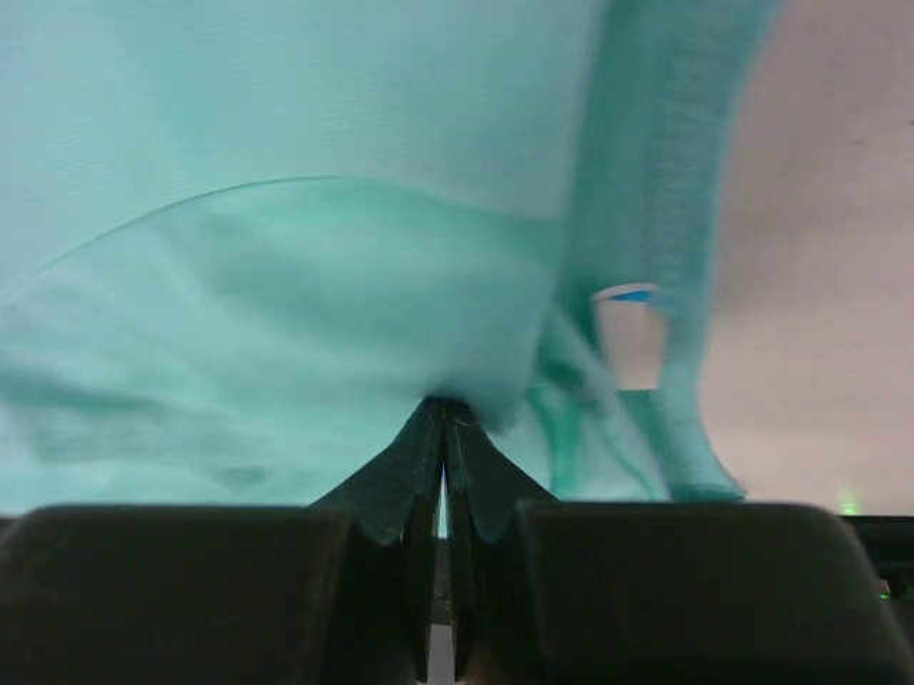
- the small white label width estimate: 1.6 cm
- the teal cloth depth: 13.3 cm
